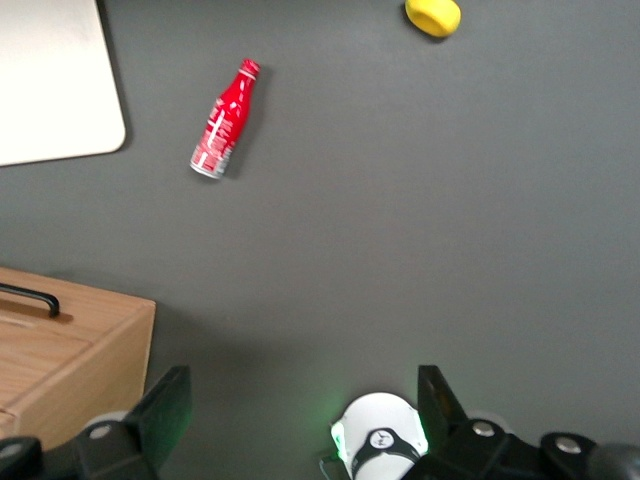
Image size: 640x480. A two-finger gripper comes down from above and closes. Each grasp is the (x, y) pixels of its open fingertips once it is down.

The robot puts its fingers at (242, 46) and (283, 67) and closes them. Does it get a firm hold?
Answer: No

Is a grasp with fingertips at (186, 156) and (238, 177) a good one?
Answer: No

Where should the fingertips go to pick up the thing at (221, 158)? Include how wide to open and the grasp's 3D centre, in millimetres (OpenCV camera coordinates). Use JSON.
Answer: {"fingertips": [[209, 110], [249, 132]], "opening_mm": 71, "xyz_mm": [-152, -191, 615]}

